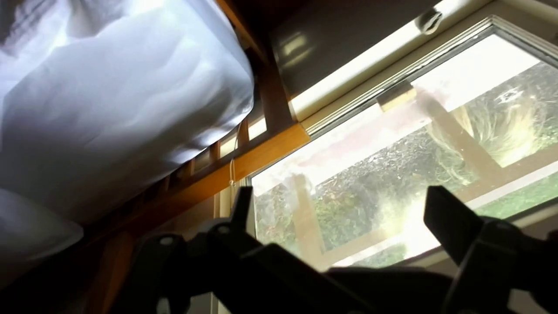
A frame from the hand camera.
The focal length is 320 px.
**Question:** If I drew a straight line from the spot at pixel <212, 232> to the spot at pixel <525, 26>, how long would it be? [centimetres]
**Answer:** 86.8 centimetres

**Question:** distance camera the spot at pixel <525, 26>
[centimetres]
**Answer:** 70.0 centimetres

**Question:** What's the range from the camera to the spot at pixel <545, 170>? [centimetres]
**Answer:** 59.3 centimetres

**Question:** quick check: the spot at pixel <296, 57> or the spot at pixel <410, 261> closer to cam?
**Answer:** The spot at pixel <410, 261>

**Question:** i need the depth for the spot at pixel <212, 232>
[centimetres]
**Answer:** 11.4 centimetres

**Question:** The spot at pixel <397, 214> is how far from the camera? [centimetres]
**Answer:** 69.7 centimetres

